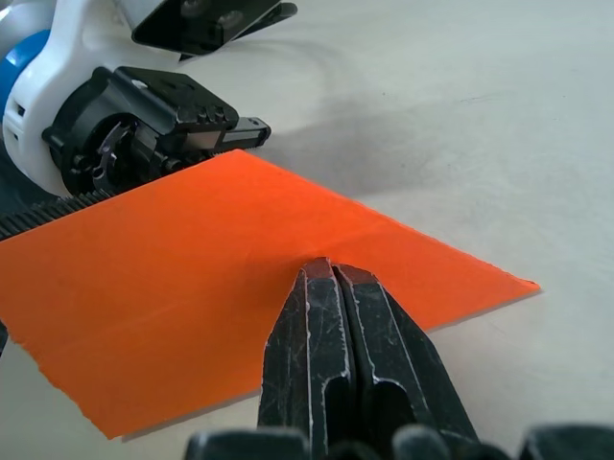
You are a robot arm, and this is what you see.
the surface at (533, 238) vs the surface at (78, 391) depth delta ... 2 cm
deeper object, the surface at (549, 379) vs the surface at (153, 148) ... the surface at (153, 148)
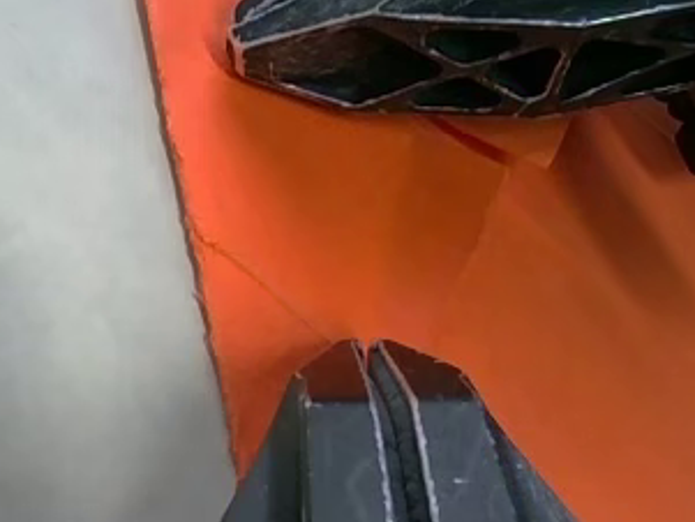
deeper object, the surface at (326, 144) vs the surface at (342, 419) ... the surface at (326, 144)
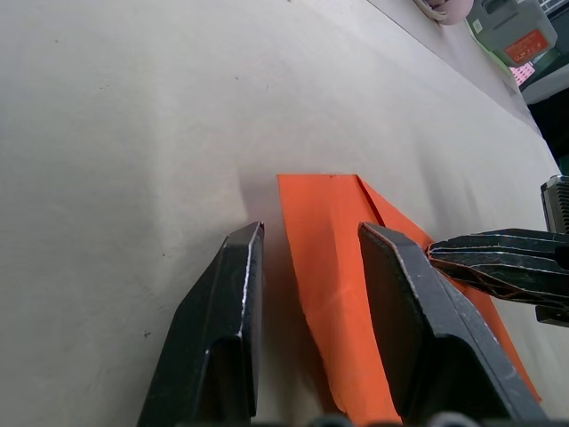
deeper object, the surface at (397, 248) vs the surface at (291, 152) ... the surface at (291, 152)
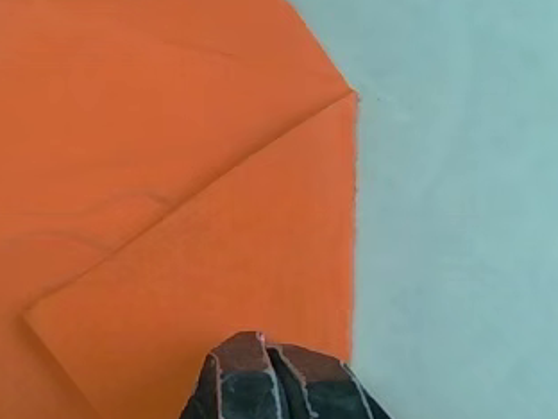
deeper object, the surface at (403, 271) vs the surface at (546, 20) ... the surface at (546, 20)
